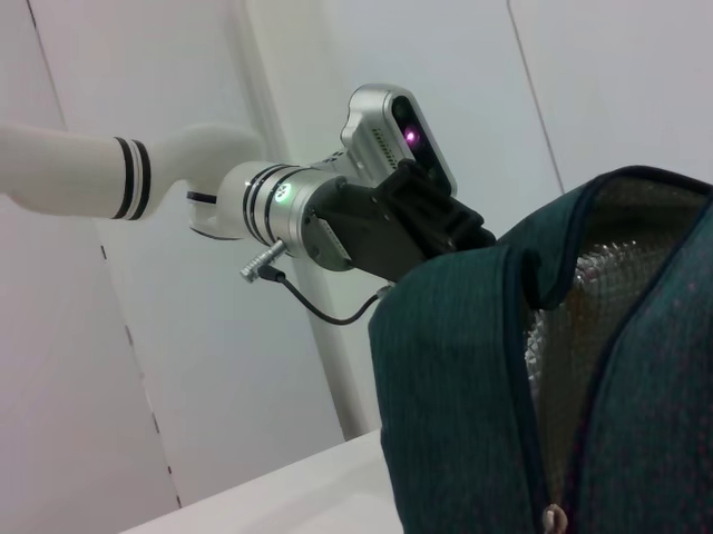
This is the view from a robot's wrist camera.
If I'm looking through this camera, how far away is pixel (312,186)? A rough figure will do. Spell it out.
forty centimetres
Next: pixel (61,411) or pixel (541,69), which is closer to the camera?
pixel (541,69)
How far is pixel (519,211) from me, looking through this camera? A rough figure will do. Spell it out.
seventy-nine centimetres
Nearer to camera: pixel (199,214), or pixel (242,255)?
pixel (199,214)
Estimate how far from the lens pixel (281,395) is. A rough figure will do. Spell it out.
one hundred thirty-six centimetres
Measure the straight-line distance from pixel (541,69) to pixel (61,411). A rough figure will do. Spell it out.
one hundred four centimetres
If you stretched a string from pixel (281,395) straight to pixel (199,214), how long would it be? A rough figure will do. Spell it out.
ninety-one centimetres
